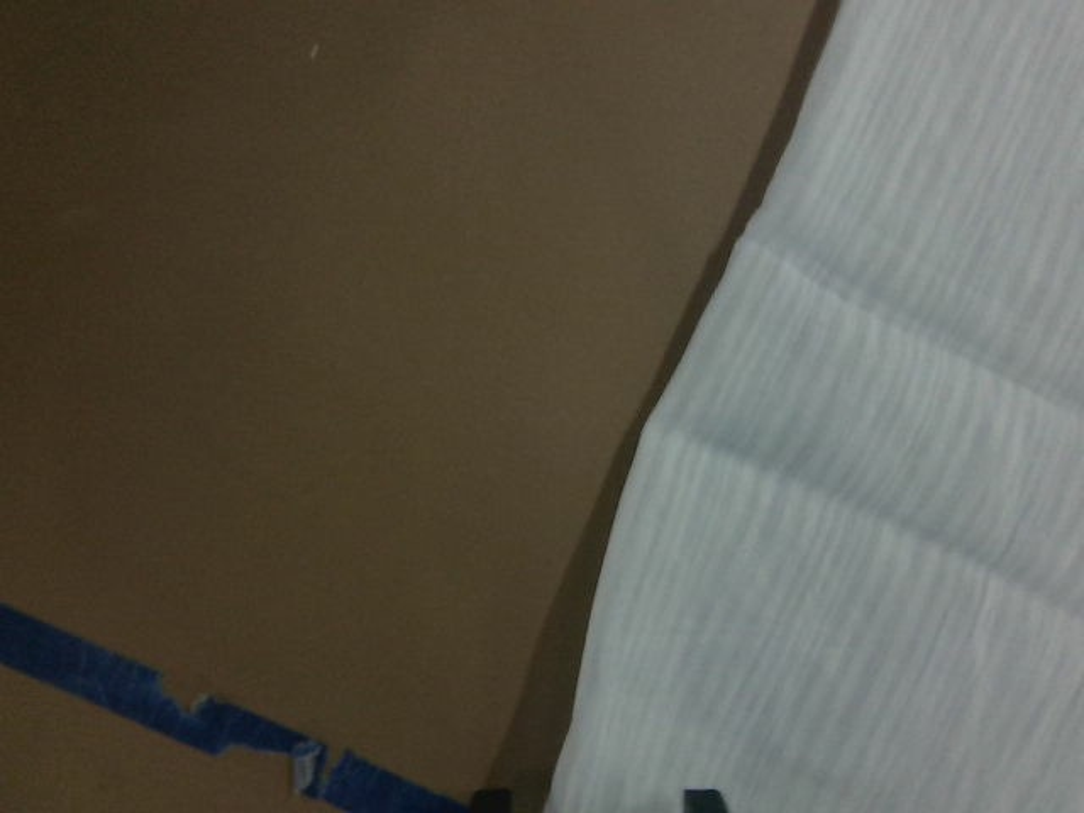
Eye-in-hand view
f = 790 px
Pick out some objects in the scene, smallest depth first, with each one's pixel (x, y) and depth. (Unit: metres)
1. blue tape: [134, 691]; 0.149 m
2. white cloth: [844, 566]; 0.168 m

